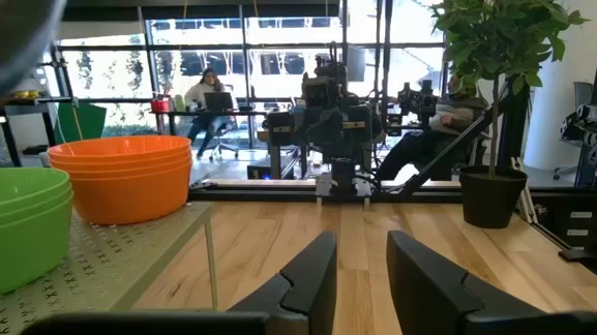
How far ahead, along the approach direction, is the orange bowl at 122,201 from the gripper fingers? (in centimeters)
Approximately 16.9 centimeters.
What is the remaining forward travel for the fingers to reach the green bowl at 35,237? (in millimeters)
Something like 85 millimeters.
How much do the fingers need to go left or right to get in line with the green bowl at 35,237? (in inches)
Maybe 7.6 inches left.
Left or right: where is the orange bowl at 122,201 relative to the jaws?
The orange bowl at 122,201? left.
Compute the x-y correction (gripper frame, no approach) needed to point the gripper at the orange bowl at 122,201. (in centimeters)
You'd move 19.3 centimeters left and 5.2 centimeters down.
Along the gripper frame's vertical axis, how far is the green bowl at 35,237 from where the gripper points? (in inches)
It's 1.7 inches down.
